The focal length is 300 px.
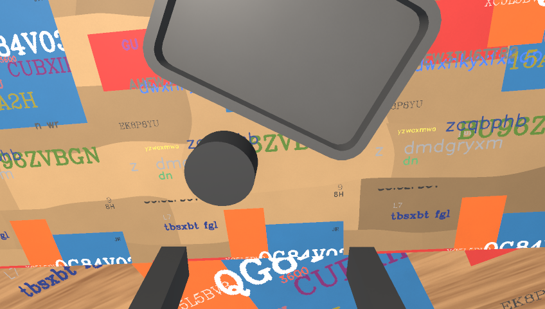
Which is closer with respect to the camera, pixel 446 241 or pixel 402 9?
pixel 402 9

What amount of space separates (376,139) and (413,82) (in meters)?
0.037

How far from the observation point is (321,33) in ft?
0.510

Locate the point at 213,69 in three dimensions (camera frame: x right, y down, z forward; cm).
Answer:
(-3.3, -4.6, 16.4)

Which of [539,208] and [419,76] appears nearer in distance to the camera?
[419,76]

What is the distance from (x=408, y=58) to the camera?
150mm

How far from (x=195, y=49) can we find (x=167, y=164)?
0.074 metres

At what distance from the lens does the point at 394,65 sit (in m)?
0.160

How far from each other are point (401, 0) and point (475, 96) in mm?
70

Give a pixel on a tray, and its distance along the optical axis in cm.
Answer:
(295, 61), 16.1 cm

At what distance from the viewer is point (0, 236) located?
0.713ft

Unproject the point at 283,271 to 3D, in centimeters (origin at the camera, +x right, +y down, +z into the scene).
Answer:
(0.8, 8.6, 21.9)

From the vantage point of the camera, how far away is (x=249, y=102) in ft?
0.558

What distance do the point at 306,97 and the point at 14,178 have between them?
19.9 centimetres

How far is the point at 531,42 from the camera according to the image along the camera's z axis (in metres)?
0.155

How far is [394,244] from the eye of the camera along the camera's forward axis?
205 mm

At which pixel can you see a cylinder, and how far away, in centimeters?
(222, 168), 16.7 centimeters

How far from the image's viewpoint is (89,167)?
0.635 ft
